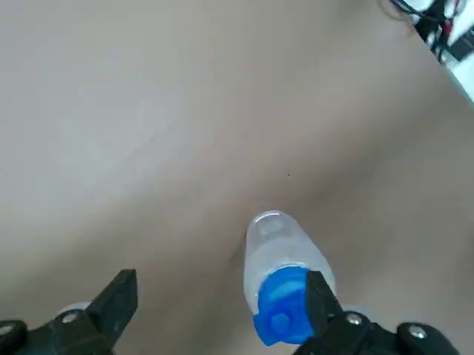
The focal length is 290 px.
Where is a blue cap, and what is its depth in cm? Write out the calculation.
Pixel: (282, 321)
Endpoints: (278, 269), (284, 341)
Apparent size = √((284 - 278)² + (341 - 269)²) = 72 px
Physical size ≈ 5.6 cm
Distance from the camera = focal length · physical size / apparent size = 290 · 5.6 / 72 = 22.6 cm
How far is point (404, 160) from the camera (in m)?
0.463
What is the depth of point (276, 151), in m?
0.469
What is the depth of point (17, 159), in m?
0.483
